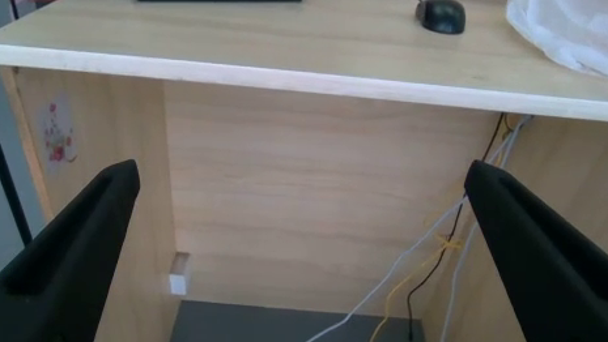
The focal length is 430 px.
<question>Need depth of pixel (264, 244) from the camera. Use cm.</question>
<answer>110.2 centimeters</answer>
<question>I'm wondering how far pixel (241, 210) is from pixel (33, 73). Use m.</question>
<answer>0.663 meters</answer>
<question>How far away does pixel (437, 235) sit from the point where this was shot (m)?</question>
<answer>1.066 meters</answer>
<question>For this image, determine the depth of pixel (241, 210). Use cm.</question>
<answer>103.6 centimeters</answer>
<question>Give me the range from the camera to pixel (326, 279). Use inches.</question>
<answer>46.2 inches</answer>
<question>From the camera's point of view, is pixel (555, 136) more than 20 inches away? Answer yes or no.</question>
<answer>yes</answer>
